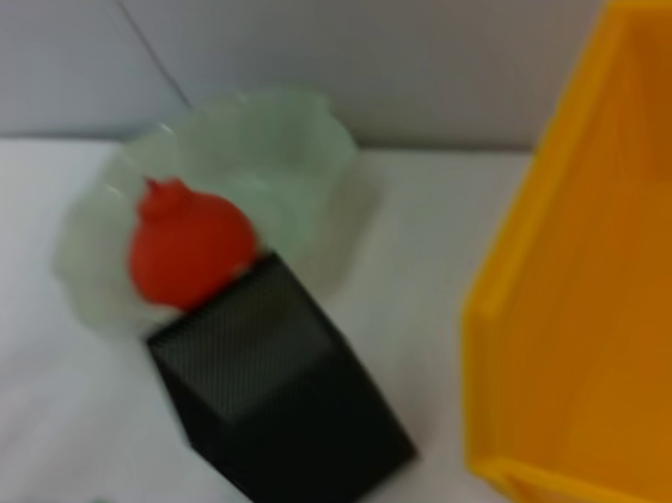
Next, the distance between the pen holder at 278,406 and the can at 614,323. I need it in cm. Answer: They're about 18.0 cm apart.
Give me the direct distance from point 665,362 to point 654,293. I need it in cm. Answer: They're about 4.1 cm apart.
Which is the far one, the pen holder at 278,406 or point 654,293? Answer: Point 654,293 is farther.
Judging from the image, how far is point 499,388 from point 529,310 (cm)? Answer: About 3.5 cm.
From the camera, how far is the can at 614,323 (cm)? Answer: It's 36.1 cm away.
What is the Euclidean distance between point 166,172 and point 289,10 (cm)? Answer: Around 15.9 cm.
